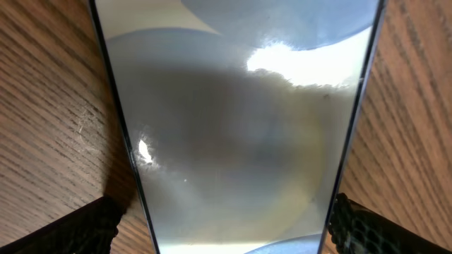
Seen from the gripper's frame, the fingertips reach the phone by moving 0.4cm to the right, 5.6cm up and 0.1cm forward.
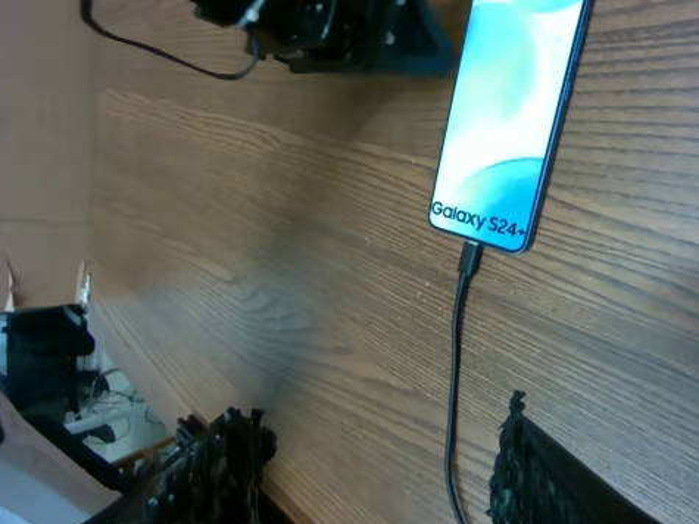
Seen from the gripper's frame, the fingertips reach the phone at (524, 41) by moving 7.9cm to the right, 7.3cm up and 23.1cm forward.
